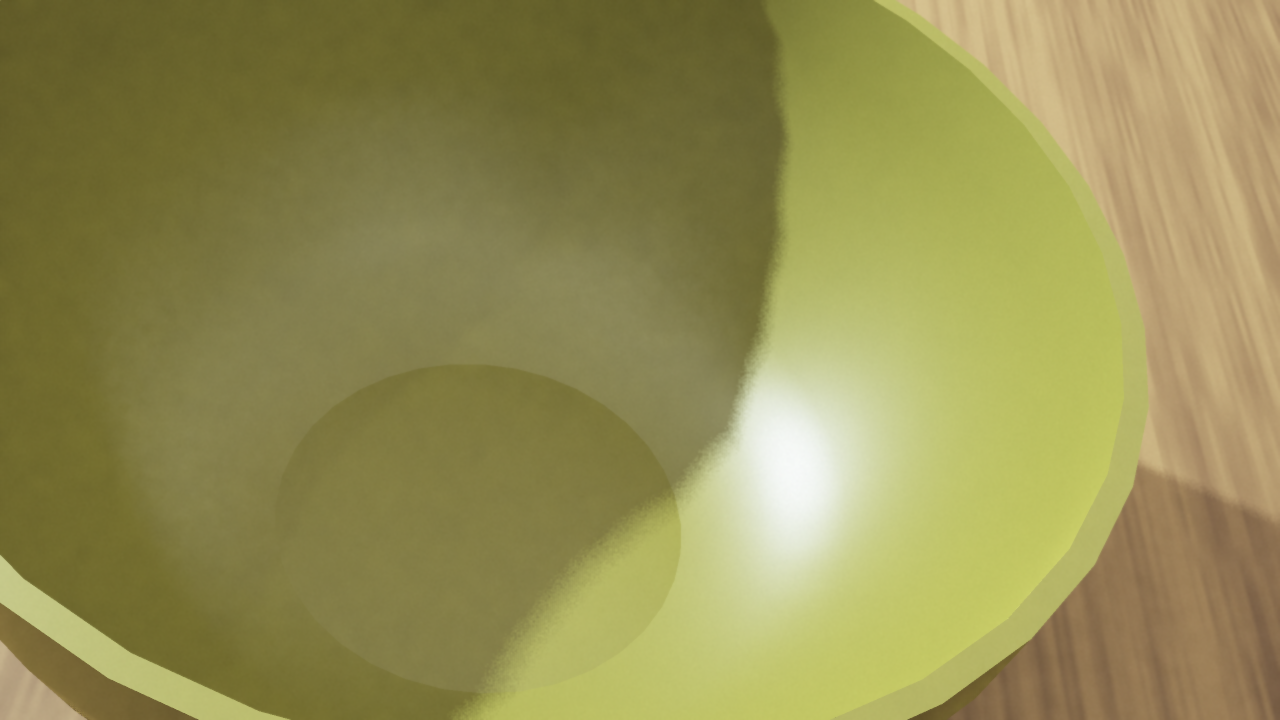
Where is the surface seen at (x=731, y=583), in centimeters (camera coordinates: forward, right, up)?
(22.6, 1.4, -3.3)

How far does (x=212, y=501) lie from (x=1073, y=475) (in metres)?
0.119

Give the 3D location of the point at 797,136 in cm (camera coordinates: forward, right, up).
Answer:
(24.5, 2.5, 3.6)

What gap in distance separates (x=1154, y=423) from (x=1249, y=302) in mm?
45

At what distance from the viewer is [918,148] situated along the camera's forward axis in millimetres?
231

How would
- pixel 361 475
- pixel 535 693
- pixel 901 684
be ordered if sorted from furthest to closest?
pixel 361 475
pixel 535 693
pixel 901 684

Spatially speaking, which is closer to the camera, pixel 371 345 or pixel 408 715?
pixel 408 715

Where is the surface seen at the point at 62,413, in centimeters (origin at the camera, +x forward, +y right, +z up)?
(20.6, -7.8, -0.7)

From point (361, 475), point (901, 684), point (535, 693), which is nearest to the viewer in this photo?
point (901, 684)

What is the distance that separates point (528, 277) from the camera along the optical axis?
0.843ft

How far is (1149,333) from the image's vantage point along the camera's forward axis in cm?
29.0

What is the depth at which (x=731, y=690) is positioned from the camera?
0.684 feet

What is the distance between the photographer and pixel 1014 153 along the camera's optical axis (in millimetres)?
215

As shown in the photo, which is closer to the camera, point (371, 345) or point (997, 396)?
point (997, 396)

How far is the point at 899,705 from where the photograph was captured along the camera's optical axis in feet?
0.478

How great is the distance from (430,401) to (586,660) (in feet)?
0.169

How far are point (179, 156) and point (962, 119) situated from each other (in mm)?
116

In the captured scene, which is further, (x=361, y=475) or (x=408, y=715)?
(x=361, y=475)

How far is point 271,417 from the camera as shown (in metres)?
0.234

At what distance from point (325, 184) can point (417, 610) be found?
7.3 cm

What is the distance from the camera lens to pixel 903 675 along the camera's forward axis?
0.186 metres

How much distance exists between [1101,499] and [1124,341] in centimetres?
2.7

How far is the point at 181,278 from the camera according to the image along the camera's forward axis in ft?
0.756
